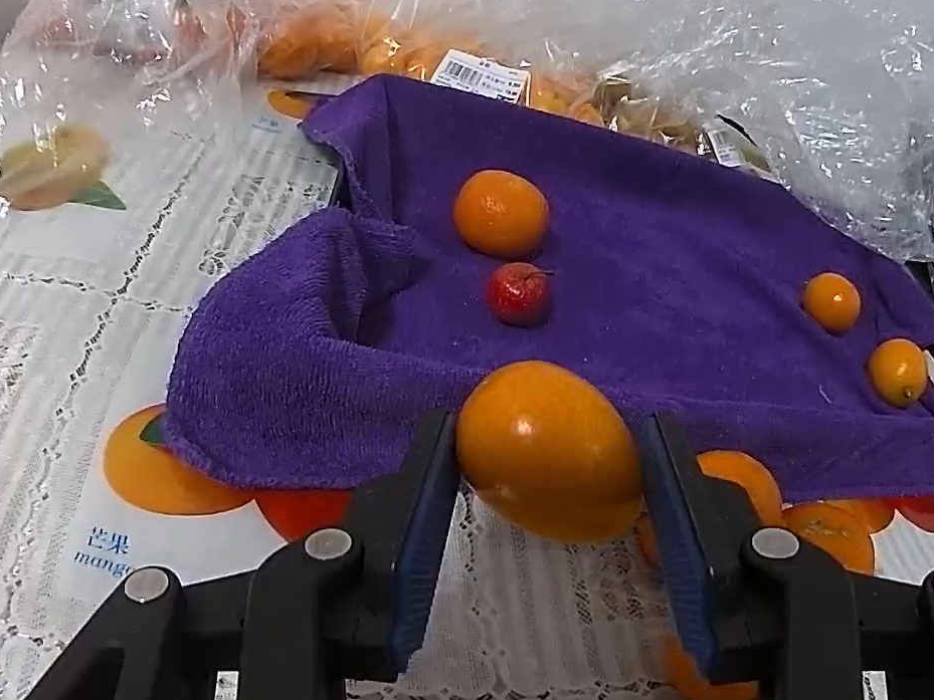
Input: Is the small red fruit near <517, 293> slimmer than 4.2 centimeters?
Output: Yep.
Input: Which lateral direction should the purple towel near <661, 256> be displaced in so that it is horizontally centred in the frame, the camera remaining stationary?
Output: Left.
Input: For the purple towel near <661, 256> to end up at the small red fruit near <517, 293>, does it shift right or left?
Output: Left.
